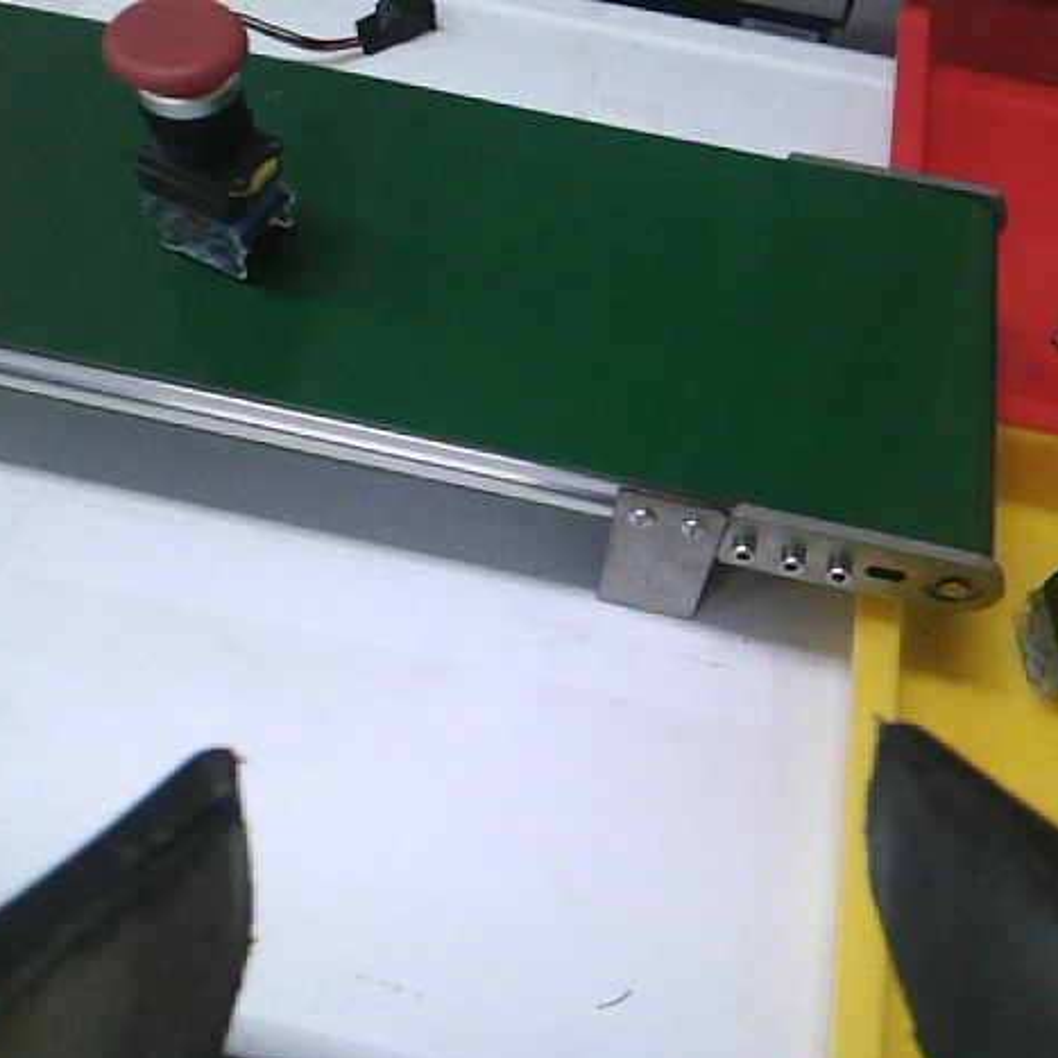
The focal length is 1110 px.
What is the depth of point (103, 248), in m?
0.358
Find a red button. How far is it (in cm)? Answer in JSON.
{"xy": [171, 46], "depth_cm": 29.9}
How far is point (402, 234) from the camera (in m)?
0.369
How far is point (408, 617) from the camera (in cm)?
37.5
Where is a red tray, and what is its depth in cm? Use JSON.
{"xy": [1056, 103], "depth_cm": 53.1}
